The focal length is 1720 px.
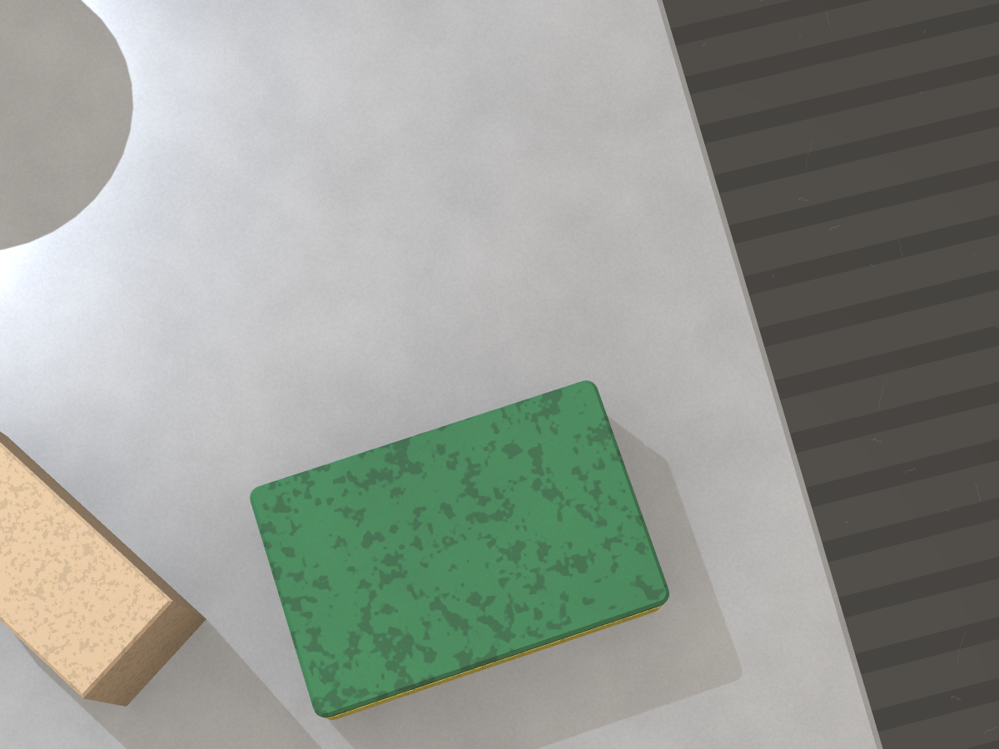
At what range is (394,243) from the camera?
0.50 m

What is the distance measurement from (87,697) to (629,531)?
144 mm

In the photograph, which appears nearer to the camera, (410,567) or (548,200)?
(410,567)

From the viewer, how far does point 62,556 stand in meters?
0.42

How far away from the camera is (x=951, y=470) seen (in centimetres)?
133.7

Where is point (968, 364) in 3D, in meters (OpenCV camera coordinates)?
(0.369, -0.008, 1.356)

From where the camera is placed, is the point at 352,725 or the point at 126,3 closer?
the point at 352,725

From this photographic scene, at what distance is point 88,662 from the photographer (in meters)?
0.42

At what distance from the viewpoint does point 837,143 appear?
1397 mm

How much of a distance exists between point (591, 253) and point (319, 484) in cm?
10.6

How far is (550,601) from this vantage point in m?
0.45

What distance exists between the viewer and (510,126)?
0.51 metres

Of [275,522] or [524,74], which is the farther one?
[524,74]

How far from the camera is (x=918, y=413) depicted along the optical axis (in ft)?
4.42

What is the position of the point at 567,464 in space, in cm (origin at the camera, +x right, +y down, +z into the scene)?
(1.8, 2.4, 45.8)

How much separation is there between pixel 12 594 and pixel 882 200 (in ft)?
3.52

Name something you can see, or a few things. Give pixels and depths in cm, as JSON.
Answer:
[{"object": "sponge", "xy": [458, 550], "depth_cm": 45.3}]

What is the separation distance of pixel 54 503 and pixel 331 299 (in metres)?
0.11
